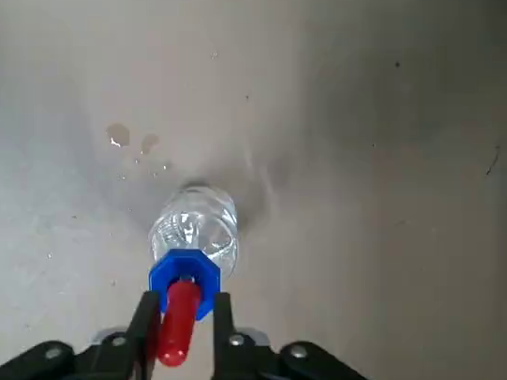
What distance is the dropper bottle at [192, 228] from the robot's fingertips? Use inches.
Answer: 2.3
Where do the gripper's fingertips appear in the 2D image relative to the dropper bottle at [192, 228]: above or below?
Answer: below
